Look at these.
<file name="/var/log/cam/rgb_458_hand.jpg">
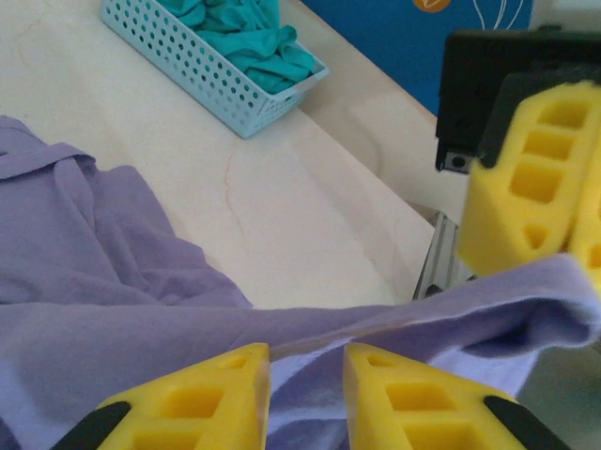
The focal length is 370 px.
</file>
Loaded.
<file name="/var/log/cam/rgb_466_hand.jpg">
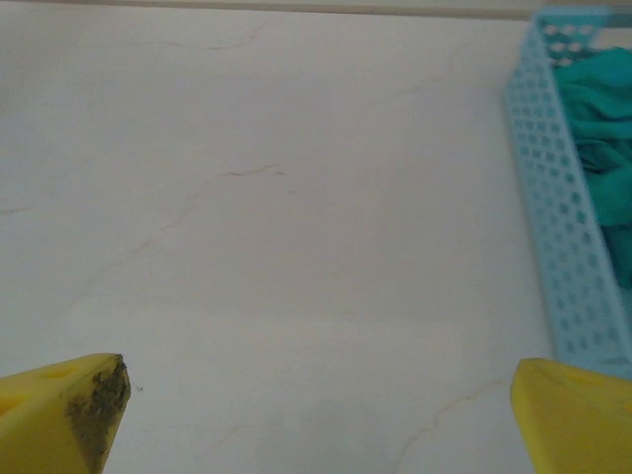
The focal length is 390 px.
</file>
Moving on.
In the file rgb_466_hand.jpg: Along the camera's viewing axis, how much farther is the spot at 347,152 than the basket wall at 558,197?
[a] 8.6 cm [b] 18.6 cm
a

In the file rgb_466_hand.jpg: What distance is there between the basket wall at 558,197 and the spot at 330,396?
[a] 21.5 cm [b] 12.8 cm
a

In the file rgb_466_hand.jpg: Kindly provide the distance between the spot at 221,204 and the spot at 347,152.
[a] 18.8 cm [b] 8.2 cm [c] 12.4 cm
c

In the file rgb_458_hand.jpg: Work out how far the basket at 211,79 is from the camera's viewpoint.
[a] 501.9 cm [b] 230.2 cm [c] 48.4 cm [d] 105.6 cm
c

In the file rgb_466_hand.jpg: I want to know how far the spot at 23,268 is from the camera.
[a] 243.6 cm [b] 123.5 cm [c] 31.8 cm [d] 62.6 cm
c

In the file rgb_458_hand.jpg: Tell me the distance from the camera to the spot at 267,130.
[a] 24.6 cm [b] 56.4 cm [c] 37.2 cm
b

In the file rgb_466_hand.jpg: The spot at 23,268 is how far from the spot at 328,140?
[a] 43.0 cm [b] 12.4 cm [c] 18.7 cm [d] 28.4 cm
d

